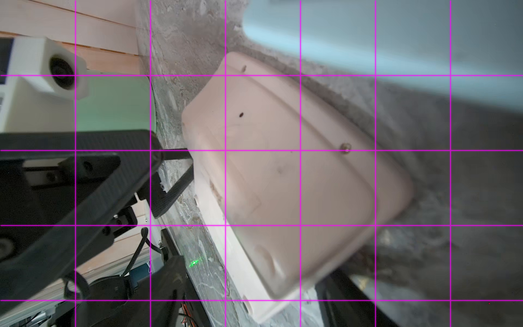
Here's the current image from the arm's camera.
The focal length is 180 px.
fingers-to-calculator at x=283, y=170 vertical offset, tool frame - up: 0.050 m
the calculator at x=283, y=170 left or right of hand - right
